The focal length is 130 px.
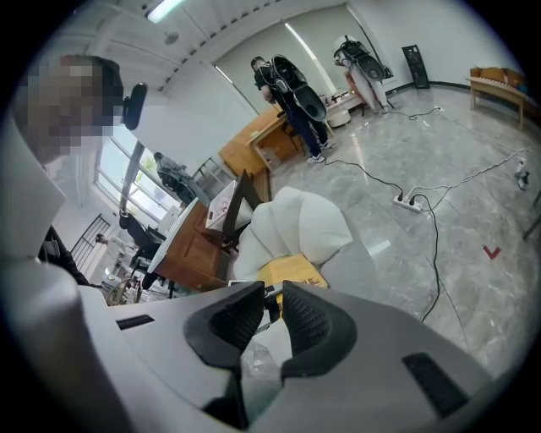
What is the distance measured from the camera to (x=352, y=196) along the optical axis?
1021 millimetres

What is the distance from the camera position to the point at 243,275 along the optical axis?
808 mm

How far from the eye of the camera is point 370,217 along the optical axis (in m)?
0.813

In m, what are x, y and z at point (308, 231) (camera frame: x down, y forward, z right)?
(0.040, 0.455, 0.136)

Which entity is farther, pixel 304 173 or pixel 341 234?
pixel 304 173

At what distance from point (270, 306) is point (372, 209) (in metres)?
0.986

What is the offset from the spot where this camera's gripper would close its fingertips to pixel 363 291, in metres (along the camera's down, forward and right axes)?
(0.143, 0.174, 0.259)

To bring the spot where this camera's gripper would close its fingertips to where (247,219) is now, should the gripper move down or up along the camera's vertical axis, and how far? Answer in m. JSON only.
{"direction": "up", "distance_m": 0.061}

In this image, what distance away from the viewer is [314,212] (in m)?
0.433

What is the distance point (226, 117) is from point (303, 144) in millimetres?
1797

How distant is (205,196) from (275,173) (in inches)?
59.76

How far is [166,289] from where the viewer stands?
1.580 metres

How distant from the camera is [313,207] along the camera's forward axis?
0.440 metres

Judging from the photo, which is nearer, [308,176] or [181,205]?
[308,176]

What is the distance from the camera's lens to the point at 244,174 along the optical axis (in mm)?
869

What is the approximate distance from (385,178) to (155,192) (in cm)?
585.1

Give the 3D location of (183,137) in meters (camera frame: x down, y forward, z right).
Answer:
(-1.988, 2.348, -2.126)

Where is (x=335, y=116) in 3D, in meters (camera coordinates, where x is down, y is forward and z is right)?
(-2.127, 2.001, 1.286)

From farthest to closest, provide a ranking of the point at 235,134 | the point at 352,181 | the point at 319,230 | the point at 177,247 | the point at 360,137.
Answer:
the point at 235,134
the point at 360,137
the point at 352,181
the point at 177,247
the point at 319,230

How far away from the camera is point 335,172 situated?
4.461 feet

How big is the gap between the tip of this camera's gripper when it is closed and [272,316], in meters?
0.333

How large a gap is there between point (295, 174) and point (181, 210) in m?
2.970

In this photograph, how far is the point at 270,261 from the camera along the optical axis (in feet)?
2.694

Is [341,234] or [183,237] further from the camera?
[183,237]

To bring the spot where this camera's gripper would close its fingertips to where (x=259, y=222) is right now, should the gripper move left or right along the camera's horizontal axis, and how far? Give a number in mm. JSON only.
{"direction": "left", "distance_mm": 66}

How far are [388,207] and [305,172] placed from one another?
4.099 feet

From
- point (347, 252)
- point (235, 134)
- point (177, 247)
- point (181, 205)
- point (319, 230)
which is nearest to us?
point (347, 252)
